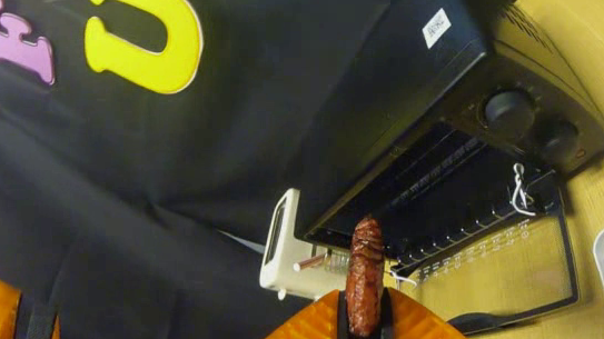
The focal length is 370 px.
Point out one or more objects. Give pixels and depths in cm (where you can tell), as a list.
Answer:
- sausage (364, 276): 11.6 cm
- open oven (461, 155)

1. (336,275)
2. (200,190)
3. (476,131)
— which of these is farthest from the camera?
(200,190)

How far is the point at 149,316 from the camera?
1.048 metres

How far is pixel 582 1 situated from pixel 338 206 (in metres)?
0.410

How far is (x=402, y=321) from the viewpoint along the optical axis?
108mm

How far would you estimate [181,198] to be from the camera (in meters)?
1.019

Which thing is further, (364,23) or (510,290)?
(364,23)

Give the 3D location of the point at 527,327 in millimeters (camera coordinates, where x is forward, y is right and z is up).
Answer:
(262, 208, -180)

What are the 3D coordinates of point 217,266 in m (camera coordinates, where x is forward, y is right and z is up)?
(1.067, -0.272, -0.344)

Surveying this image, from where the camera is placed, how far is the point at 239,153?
811 mm

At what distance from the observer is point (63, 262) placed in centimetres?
100.8

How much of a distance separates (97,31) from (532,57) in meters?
0.734

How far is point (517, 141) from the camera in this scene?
24.3 centimetres

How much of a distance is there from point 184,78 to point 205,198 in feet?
1.478

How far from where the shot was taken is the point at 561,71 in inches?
8.80

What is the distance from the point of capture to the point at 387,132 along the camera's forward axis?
0.282 metres

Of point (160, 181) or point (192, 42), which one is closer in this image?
point (192, 42)

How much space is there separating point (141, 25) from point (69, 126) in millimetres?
494
